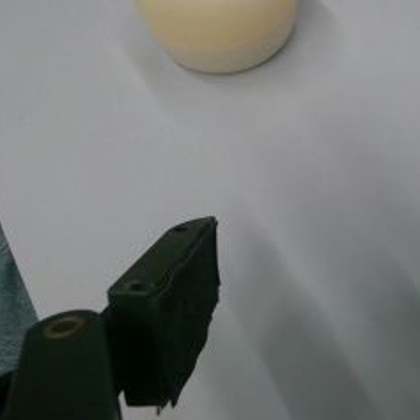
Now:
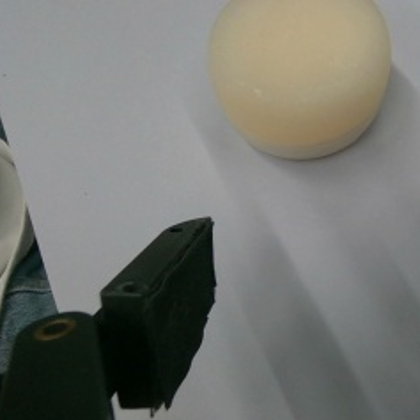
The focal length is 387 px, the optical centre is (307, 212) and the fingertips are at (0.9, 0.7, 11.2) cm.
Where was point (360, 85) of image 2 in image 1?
out of view
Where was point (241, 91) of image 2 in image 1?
out of view
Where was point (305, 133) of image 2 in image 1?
[221, 37]
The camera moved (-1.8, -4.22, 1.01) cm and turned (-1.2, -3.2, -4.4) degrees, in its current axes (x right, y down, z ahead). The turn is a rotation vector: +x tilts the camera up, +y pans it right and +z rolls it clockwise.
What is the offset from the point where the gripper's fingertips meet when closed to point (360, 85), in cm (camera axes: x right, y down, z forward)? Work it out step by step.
In image 1: out of view, so can't triangulate
Estimated depth ≈ 12.4 cm
Right of the camera = (x - centre x) × depth / focal length = (360 - 307) × 12.4 / 387 = 1.7 cm
Down from the camera = (y - centre y) × depth / focal length = (85 - 212) × 12.4 / 387 = -4.1 cm
From the fingertips = (right, down, depth) - fingertips = (1.7, -4.1, 12.4) - (0.9, 0.7, 11.2) = (0.8, -4.8, 1.2) cm
Is that point where the fingertips would close? no
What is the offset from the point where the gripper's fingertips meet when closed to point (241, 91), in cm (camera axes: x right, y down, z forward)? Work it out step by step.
In image 1: out of view, so can't triangulate
Estimated depth ≈ 12.4 cm
Right of the camera = (x - centre x) × depth / focal length = (241 - 307) × 12.4 / 387 = -2.1 cm
Down from the camera = (y - centre y) × depth / focal length = (91 - 212) × 12.4 / 387 = -3.9 cm
From the fingertips = (right, down, depth) - fingertips = (-2.1, -3.9, 12.4) - (0.9, 0.7, 11.2) = (-3.0, -4.6, 1.2) cm
Is that point where the fingertips would close? no
